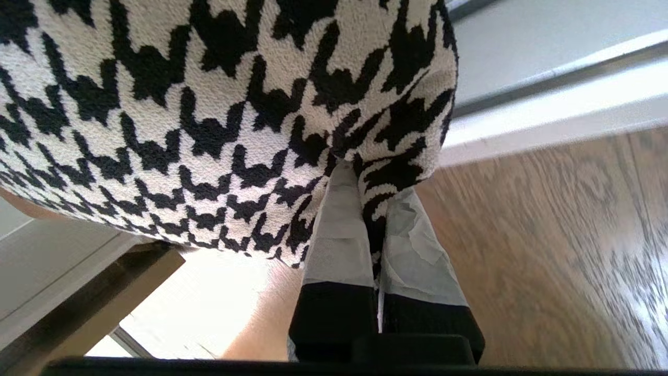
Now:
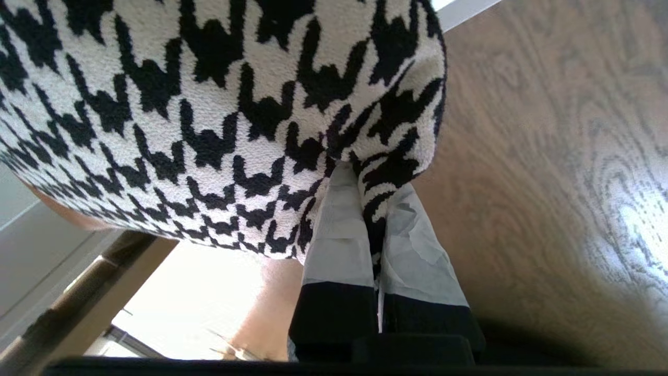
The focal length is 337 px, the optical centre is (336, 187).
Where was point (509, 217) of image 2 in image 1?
[555, 325]
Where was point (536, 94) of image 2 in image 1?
[623, 209]
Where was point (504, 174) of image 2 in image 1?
[559, 281]
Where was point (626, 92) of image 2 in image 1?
out of view
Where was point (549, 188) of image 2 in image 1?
[614, 308]
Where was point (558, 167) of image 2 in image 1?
[631, 290]
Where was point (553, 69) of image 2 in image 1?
[653, 186]
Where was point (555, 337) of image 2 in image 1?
out of view
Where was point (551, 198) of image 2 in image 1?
[614, 318]
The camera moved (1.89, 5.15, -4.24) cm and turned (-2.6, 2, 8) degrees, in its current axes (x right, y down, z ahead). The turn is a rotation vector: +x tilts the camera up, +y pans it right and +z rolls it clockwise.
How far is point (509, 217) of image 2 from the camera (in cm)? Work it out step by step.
Same point in image 1: (555, 325)
Lens distortion: small
Corrected for the turn = (555, 325) rotated by (2.6, -2, -8) degrees = (551, 275)
Shift in y = 275 − 217 = 58 px
Pixels from centre = 275 − 187 = 88 px
Depth = (focal length × move down − pixels from centre × move ahead) ÷ shift = (337 × 5.15 − 88 × (-4.24)) ÷ 58 = (1735.55 − (-373.12)) ÷ 58 = 2108.67 ÷ 58 = 36.4 cm
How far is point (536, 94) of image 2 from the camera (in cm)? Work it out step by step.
Same point in image 1: (623, 209)
Lens distortion: small
Corrected for the turn = (623, 209) rotated by (2.6, -2, -8) degrees = (603, 155)
Shift in x = 603 − 536 = 67 px
Pixels from centre = 603 − 336 = 267 px
Depth = (focal length × move right − pixels from centre × move ahead) ÷ shift = (337 × 1.89 − 267 × (-4.24)) ÷ 67 = (636.93 − (-1132.08)) ÷ 67 = 1769.01 ÷ 67 = 26.4 cm
